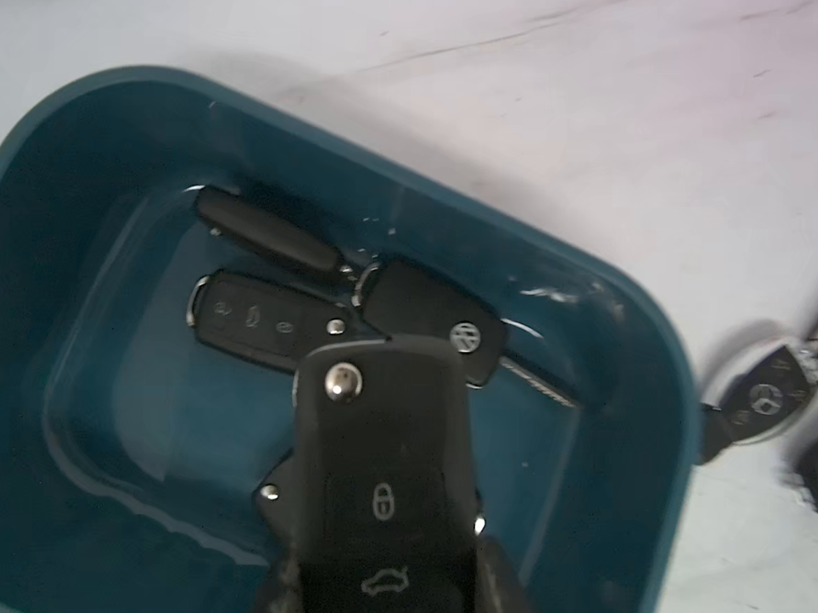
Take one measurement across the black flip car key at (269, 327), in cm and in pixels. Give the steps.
Actual size ≈ 3.1 cm
Opposite edges: (259, 363), (283, 286)
Apparent size = √((283 − 259)² + (363 − 286)²) = 81 px
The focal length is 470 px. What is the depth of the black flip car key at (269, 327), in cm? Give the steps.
Distance = focal length × actual size / apparent size = 470 × 3.1 / 81 = 18.0 cm
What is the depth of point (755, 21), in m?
0.254
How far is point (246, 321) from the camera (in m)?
0.194
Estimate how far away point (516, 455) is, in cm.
21.1
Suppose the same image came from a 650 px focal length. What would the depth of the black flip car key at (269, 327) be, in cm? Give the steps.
Distance = focal length × actual size / apparent size = 650 × 3.1 / 81 = 24.9 cm
